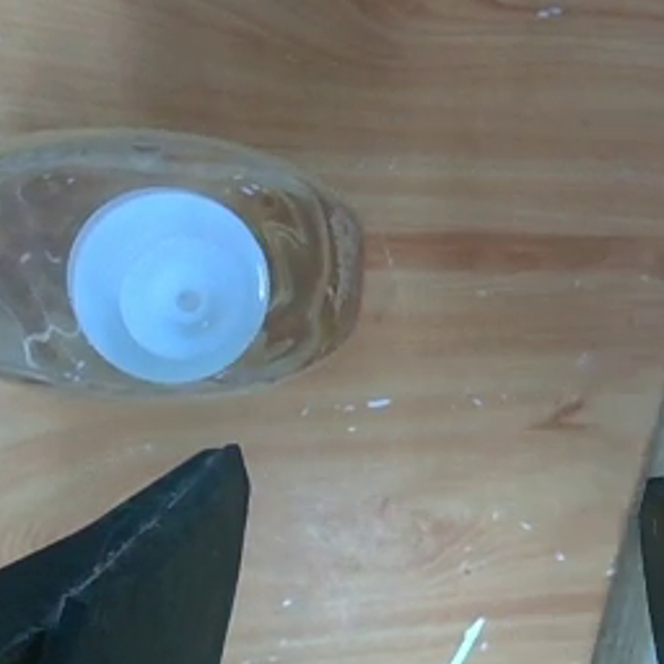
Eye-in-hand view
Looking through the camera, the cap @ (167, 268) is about 6 inches away.
